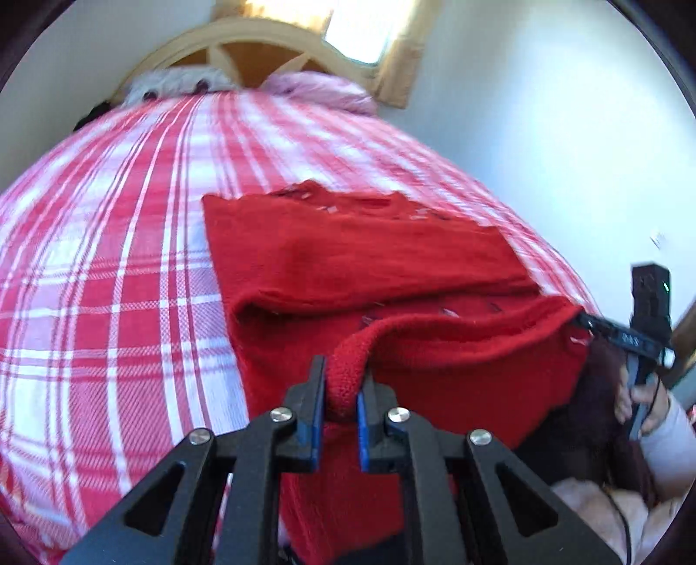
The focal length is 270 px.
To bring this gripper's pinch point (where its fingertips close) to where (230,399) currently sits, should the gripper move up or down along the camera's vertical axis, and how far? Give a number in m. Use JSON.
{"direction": "down", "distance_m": 0.024}

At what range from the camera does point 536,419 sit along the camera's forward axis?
0.547 feet

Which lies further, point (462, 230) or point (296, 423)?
point (462, 230)

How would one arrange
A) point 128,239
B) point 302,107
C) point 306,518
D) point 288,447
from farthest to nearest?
point 302,107
point 128,239
point 306,518
point 288,447

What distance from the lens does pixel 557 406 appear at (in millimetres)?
178

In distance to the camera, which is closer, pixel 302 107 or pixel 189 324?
pixel 189 324

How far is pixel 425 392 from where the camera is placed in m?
0.159

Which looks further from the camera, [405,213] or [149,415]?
[405,213]

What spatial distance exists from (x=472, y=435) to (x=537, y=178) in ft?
6.168

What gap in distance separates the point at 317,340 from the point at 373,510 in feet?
0.361

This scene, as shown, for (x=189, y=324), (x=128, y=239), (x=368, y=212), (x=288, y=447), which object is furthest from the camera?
(x=368, y=212)

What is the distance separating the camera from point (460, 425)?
0.498ft

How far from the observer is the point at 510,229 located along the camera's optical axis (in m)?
0.525

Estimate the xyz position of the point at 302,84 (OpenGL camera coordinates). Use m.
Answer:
(-0.192, 1.093, -1.036)

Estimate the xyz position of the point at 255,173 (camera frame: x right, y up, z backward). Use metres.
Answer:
(-0.121, 0.176, -0.338)

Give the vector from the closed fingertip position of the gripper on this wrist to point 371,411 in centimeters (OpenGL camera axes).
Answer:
(1.0, -0.2, 5.0)

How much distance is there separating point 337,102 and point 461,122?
1.169 meters

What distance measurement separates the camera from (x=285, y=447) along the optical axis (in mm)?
66

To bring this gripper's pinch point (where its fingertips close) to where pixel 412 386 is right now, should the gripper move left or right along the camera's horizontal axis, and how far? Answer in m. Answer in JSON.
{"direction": "right", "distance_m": 0.046}

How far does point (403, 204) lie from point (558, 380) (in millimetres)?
307

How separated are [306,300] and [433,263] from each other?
0.145 metres

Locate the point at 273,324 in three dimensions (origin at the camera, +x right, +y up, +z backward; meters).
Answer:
(-0.042, -0.017, -0.164)

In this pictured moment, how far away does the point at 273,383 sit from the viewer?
0.136 metres

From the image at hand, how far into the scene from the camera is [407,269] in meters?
0.234

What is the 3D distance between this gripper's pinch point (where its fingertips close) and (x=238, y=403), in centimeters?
6.3

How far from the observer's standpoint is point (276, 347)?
0.155 meters

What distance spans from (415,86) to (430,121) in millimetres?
377
